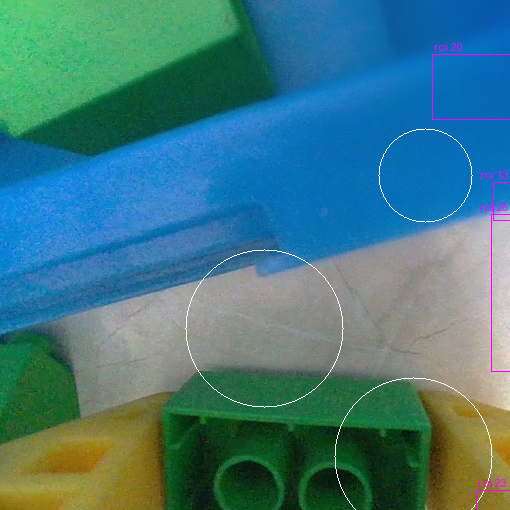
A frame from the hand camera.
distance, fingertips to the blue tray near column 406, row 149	7.3 cm.
